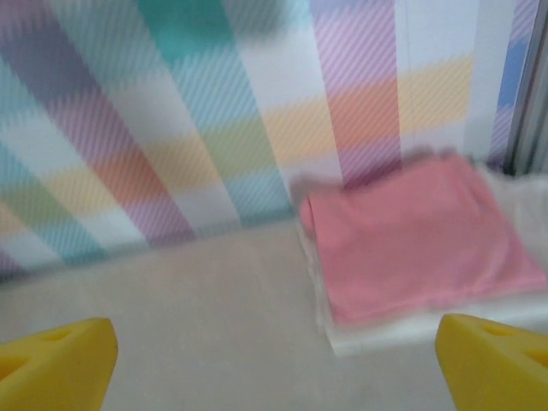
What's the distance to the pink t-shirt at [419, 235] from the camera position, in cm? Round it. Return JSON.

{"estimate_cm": 39}

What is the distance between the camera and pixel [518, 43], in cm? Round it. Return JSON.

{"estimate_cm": 39}

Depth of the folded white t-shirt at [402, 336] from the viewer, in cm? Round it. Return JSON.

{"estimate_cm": 35}

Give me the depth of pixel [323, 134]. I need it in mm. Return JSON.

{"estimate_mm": 466}

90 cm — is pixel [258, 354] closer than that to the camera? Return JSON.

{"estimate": true}

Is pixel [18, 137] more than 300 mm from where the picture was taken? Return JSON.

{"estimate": true}

